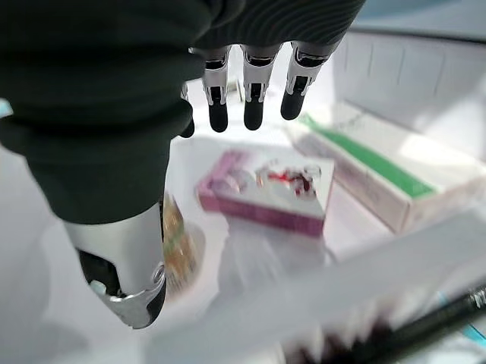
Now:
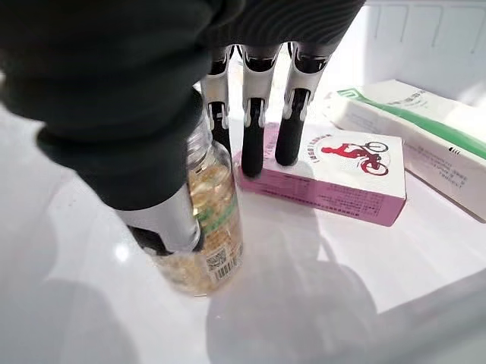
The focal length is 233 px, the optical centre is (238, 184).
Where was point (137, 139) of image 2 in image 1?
on the gripper
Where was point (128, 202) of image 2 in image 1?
on the gripper
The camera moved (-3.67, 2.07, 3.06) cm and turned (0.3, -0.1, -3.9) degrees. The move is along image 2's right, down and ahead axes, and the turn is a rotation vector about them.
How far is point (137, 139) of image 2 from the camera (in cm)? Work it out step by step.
In image 1: it moves with the camera, so can't triangulate
Depth by eye ≈ 4.7 cm
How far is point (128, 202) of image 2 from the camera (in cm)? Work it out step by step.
In image 1: it moves with the camera, so can't triangulate
Depth by eye ≈ 5.7 cm
